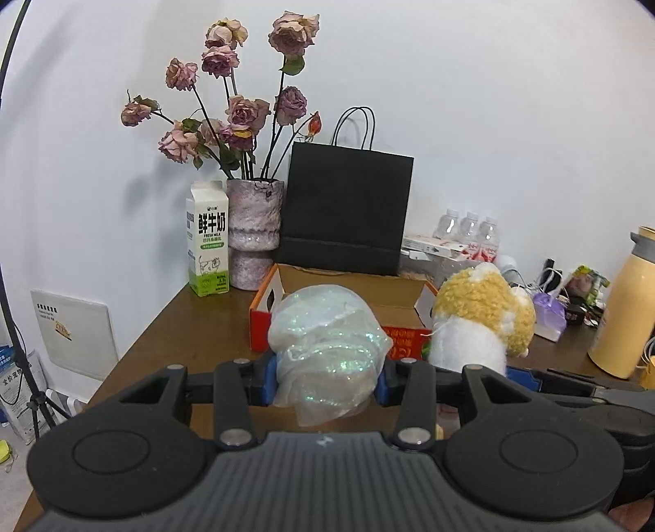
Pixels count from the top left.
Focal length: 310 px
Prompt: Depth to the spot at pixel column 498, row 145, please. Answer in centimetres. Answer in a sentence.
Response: The camera is separated from the spot at pixel column 498, row 145 by 68.0 cm.

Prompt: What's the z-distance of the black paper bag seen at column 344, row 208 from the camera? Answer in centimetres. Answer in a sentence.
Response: The camera sees the black paper bag seen at column 344, row 208 at a depth of 61.8 cm.

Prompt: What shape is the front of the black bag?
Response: Roughly rectangular

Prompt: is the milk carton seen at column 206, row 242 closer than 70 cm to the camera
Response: yes

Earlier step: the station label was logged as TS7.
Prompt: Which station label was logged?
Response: TS7

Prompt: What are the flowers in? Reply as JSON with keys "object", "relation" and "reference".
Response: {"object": "flowers", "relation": "in", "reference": "vase"}

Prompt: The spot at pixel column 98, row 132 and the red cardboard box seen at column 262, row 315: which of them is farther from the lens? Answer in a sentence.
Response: Measured from the camera, the farther of the spot at pixel column 98, row 132 and the red cardboard box seen at column 262, row 315 is the spot at pixel column 98, row 132.

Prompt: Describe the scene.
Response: A robot gripper holds a shiny, crumpled plastic bag above a brown table. Behind it are an open cardboard box, a vase of flowers, a carton and a black bag against a white wall. A fluffy yellow and white object, clear bottles and a yellow jug are on the right.

